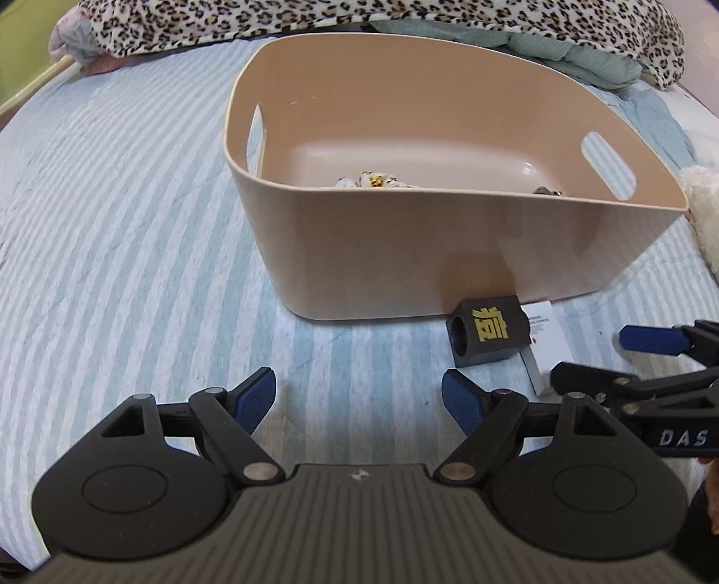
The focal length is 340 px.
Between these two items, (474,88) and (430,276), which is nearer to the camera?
(430,276)

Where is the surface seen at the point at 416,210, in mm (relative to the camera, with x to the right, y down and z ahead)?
(19, -29, 112)

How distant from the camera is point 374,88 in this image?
0.250m

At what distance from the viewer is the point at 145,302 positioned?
0.653 feet

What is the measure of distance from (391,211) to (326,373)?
11.1 centimetres

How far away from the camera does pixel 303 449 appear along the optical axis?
16.3 centimetres

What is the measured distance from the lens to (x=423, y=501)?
0.051m

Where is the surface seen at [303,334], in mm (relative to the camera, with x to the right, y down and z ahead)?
(-35, 25, 200)

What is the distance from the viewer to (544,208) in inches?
4.53

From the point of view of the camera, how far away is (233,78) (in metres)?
0.387

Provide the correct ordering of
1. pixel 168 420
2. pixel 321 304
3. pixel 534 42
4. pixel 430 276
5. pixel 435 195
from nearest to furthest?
pixel 168 420 → pixel 435 195 → pixel 430 276 → pixel 321 304 → pixel 534 42

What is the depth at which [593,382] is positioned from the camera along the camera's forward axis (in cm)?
13.3

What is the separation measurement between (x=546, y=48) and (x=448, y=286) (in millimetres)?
733

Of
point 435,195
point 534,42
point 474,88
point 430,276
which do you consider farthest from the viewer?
point 534,42

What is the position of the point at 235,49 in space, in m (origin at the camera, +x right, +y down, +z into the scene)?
(-0.228, -0.441, 0.457)

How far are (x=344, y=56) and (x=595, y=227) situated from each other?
0.221 meters

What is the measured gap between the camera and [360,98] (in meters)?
0.256

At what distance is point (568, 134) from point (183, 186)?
368 mm

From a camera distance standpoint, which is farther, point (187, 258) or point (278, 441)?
point (187, 258)

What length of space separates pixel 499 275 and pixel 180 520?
6.60 inches

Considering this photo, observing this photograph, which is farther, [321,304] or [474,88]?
[474,88]

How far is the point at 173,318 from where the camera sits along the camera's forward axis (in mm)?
196

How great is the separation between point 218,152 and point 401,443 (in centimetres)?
29.1
